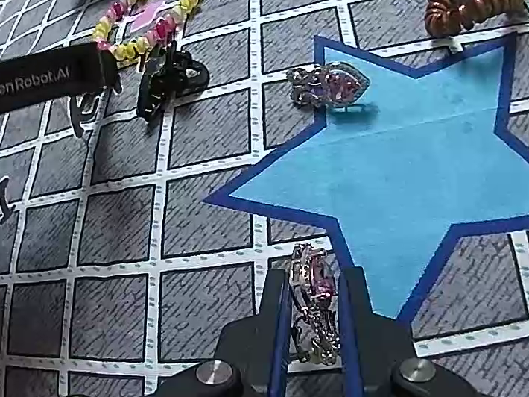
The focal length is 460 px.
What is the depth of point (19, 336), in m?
0.164
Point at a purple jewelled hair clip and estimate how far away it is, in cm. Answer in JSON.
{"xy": [312, 298], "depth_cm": 12.7}
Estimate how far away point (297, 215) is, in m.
0.161
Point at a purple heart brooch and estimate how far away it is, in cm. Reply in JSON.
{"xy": [334, 89], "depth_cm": 17.3}
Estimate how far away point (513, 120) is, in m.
0.157
